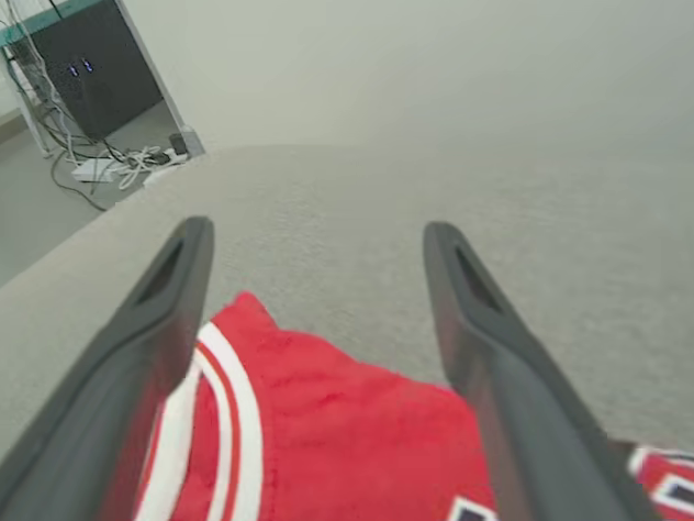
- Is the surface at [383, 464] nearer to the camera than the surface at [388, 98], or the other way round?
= surface at [383, 464]
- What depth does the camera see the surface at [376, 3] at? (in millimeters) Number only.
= 674
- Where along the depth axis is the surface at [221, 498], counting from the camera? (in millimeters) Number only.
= 204
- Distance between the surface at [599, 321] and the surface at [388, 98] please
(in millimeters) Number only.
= 574
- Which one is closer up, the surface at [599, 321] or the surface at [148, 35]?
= surface at [599, 321]
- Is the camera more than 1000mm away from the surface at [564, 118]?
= No.
